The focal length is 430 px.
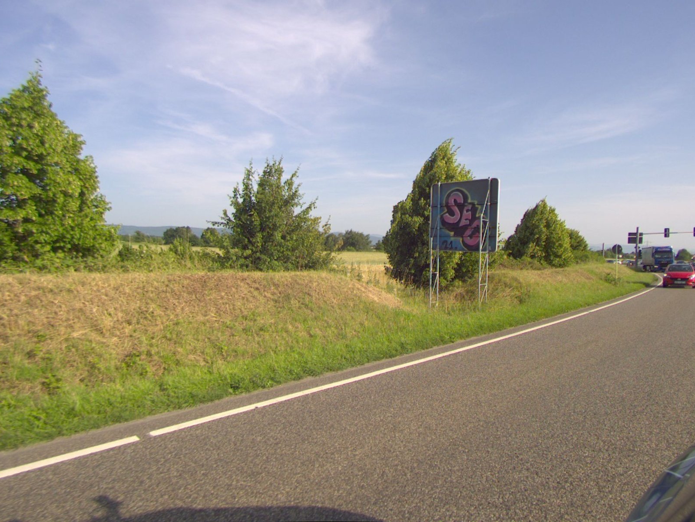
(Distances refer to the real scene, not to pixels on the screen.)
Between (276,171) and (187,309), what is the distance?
17.8 ft

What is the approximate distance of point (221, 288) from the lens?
7487 millimetres

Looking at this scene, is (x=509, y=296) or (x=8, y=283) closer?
(x=8, y=283)

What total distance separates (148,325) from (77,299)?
1.01 m

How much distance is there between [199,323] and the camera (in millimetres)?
6474

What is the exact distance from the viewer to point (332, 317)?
8.22 m

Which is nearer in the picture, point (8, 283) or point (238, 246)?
point (8, 283)

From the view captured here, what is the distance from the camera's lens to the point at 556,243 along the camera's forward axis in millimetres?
29806

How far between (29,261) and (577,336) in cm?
1054

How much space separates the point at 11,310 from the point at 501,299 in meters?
12.7

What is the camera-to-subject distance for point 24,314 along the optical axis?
521 centimetres

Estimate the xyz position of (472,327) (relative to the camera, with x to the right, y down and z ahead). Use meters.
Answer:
(2.63, 1.35, 9.23)

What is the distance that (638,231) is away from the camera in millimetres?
73405

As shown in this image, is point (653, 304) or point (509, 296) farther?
point (653, 304)

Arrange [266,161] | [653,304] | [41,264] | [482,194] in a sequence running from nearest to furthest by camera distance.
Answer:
[41,264] → [266,161] → [482,194] → [653,304]

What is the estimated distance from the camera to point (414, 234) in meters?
19.4

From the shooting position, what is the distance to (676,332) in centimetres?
943

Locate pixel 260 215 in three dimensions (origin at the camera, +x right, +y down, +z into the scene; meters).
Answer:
(-2.27, -1.13, 11.13)

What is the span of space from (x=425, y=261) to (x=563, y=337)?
9.51 meters

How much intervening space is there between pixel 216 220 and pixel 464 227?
819 cm

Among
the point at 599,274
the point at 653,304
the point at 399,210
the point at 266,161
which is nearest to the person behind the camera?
the point at 266,161

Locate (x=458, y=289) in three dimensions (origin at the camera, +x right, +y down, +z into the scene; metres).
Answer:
(4.37, 1.10, 17.23)

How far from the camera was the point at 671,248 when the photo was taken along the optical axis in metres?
67.1
